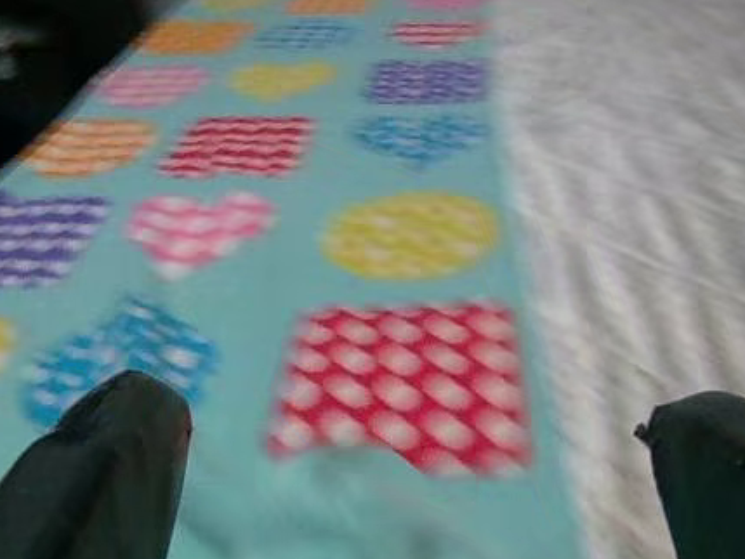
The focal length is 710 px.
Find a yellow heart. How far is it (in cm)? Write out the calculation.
Pixel: (270, 82)
Edge pixels: (233, 85), (332, 79)
Size in the image = √((332 − 233)² + (85 − 79)²) = 99 px
True size ≈ 11.8 cm
Depth = focal length × true size / size in the image = 710 × 11.8 / 99 = 84.6 cm
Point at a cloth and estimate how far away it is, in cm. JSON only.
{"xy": [184, 235], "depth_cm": 57.1}
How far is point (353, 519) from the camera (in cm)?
26.2
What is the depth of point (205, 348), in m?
0.45
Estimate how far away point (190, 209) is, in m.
0.61
